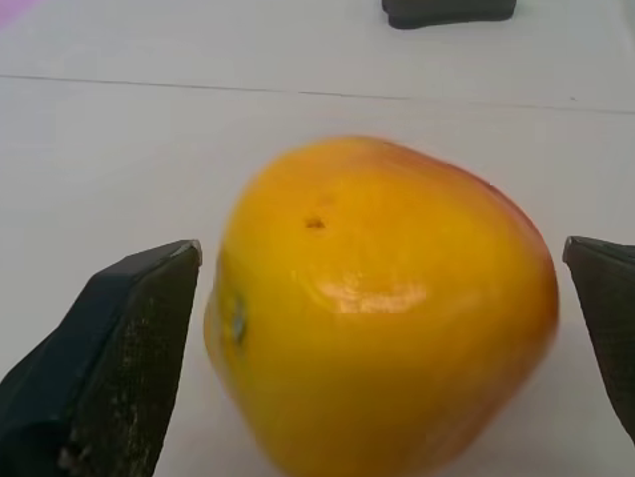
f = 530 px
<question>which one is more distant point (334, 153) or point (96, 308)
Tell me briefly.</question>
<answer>That would be point (334, 153).</answer>
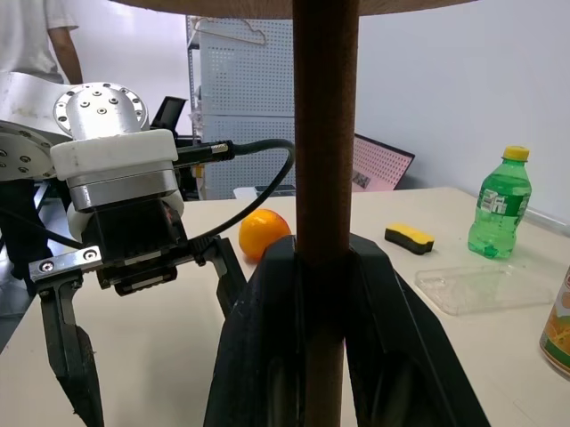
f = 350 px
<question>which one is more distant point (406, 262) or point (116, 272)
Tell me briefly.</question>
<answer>That would be point (406, 262).</answer>
